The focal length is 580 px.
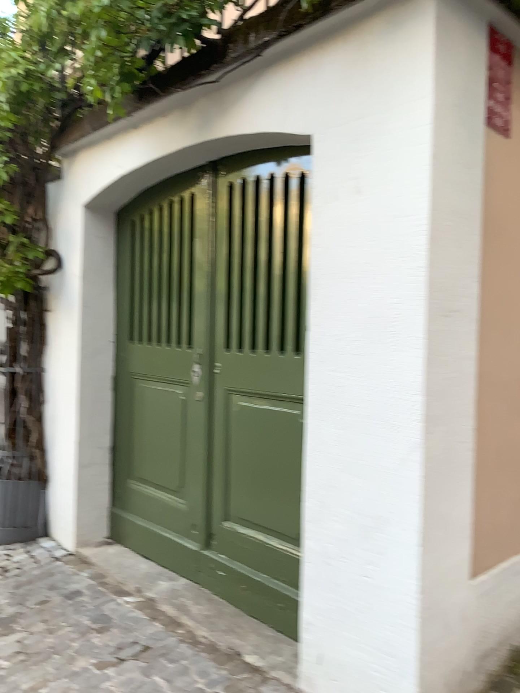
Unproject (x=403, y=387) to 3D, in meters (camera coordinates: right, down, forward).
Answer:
(0.40, 0.13, 1.61)

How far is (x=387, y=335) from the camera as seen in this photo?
1.66m

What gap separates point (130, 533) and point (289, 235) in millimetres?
1866

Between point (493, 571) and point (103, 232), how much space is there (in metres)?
2.45

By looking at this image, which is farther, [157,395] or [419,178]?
[157,395]

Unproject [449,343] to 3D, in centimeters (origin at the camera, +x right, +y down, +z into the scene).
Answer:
(52, 1, 157)

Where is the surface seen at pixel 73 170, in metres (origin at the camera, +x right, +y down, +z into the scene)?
(-1.05, -0.95, 3.27)

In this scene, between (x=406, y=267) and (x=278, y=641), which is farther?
(x=278, y=641)

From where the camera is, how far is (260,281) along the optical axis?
2.39 m

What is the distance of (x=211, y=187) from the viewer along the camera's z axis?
263 cm

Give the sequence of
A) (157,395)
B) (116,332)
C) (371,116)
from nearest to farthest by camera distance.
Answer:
(371,116) → (157,395) → (116,332)

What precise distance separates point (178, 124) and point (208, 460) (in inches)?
58.7

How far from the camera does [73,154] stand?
128 inches

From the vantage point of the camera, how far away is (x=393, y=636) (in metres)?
1.62

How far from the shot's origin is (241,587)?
95.7 inches

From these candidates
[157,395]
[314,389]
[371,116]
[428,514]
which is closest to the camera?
[428,514]

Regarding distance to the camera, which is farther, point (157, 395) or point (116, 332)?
point (116, 332)

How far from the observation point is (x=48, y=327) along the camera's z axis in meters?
3.42

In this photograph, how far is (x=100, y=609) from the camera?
8.16 ft

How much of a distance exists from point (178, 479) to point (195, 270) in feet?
3.33

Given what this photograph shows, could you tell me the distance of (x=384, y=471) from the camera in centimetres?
165

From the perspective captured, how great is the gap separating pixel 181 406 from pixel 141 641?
1.03 meters

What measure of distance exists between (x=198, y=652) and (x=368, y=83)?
6.65 feet
